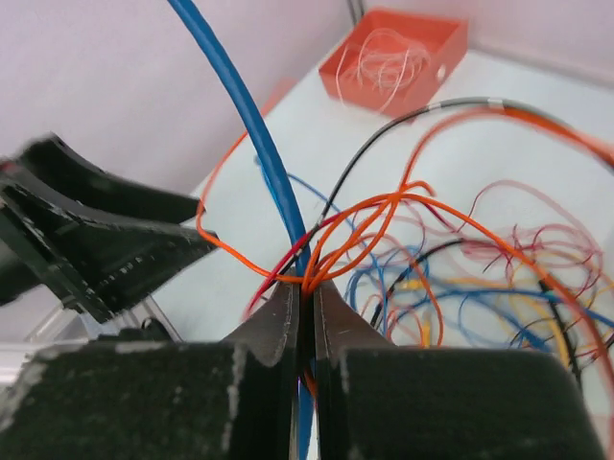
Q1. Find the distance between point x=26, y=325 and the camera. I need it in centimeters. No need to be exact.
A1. 71cm

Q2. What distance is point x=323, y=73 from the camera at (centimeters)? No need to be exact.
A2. 70cm

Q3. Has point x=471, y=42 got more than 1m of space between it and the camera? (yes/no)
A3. no

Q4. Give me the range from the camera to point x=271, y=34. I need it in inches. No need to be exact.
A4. 29in

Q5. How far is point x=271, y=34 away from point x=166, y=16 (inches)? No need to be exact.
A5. 8in

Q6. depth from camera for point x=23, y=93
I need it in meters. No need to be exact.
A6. 0.52m

